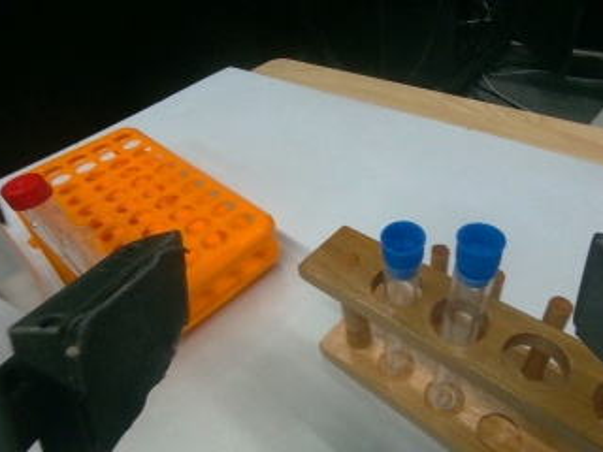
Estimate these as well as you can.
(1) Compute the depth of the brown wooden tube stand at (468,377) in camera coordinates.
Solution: 14.6 centimetres.
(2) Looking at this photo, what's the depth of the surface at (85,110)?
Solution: 109.3 centimetres.
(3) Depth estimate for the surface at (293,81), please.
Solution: 61.2 centimetres.
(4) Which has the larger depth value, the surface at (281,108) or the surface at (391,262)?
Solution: The surface at (281,108).
